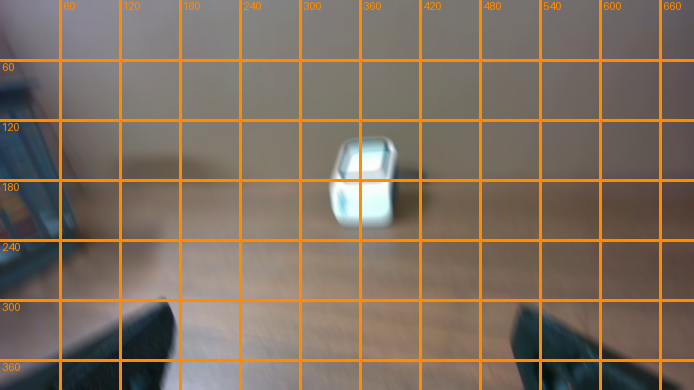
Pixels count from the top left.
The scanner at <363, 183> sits 50.5 centimetres from the camera.
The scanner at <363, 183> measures 9.4 centimetres across.
